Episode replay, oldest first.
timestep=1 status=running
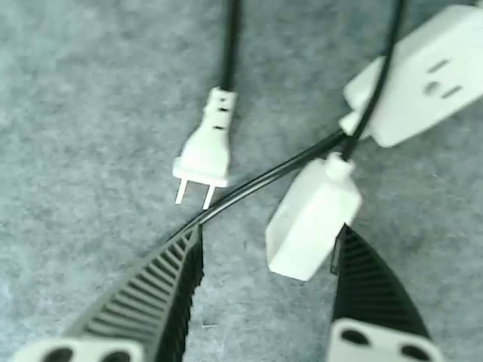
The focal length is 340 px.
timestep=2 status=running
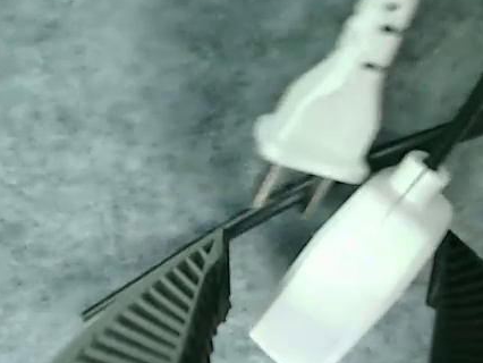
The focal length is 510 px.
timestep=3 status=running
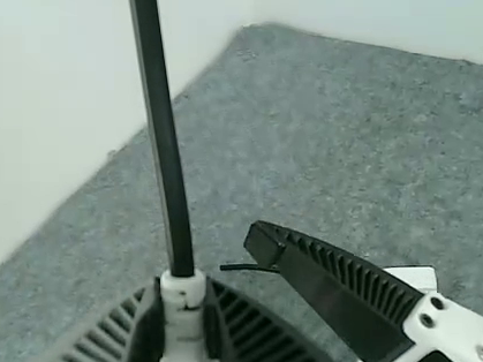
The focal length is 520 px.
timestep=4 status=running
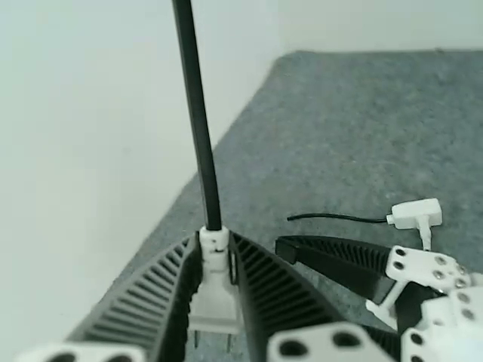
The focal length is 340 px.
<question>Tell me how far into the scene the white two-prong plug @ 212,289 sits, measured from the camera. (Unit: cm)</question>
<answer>12 centimetres</answer>
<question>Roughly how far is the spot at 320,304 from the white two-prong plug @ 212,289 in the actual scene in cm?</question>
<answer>5 centimetres</answer>
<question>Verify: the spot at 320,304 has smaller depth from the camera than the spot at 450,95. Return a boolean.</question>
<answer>true</answer>
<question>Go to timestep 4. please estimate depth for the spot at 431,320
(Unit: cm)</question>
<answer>15 centimetres</answer>
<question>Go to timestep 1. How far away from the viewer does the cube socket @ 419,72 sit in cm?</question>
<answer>12 centimetres</answer>
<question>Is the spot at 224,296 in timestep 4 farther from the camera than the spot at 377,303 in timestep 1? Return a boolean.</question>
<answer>true</answer>
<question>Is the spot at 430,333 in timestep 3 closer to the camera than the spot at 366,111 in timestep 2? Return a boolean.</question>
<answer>false</answer>
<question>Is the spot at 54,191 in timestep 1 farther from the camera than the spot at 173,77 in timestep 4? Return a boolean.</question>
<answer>false</answer>
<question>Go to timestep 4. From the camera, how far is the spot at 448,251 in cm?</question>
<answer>38 centimetres</answer>
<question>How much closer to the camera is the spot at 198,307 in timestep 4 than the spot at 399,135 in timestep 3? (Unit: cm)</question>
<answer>45 centimetres</answer>
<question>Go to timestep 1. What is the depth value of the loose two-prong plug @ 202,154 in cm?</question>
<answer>14 centimetres</answer>
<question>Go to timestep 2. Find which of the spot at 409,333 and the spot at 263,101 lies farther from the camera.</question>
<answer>the spot at 409,333</answer>
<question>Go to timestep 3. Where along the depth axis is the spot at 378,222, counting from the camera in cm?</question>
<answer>50 centimetres</answer>
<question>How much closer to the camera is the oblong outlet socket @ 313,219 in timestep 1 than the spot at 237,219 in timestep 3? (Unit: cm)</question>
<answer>38 centimetres</answer>
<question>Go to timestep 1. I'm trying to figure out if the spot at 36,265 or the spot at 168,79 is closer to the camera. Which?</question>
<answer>the spot at 168,79</answer>
